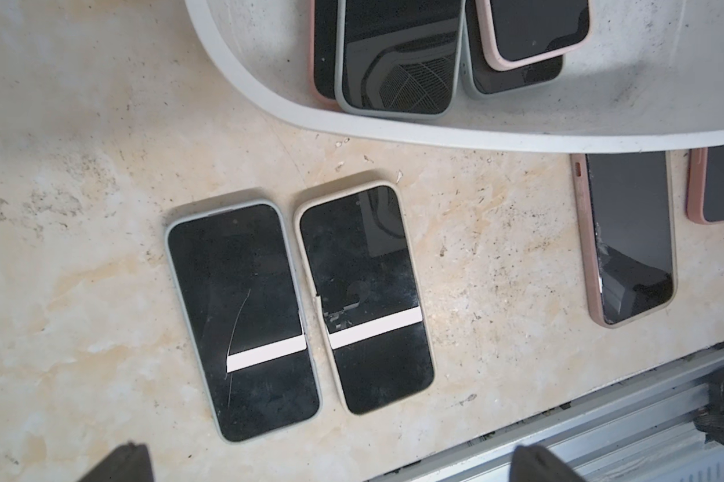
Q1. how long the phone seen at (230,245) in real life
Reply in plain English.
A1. 145 millimeters or so.

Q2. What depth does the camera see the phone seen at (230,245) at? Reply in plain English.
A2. Roughly 242 millimeters from the viewpoint.

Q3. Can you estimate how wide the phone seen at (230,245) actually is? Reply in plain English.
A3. 71 millimeters

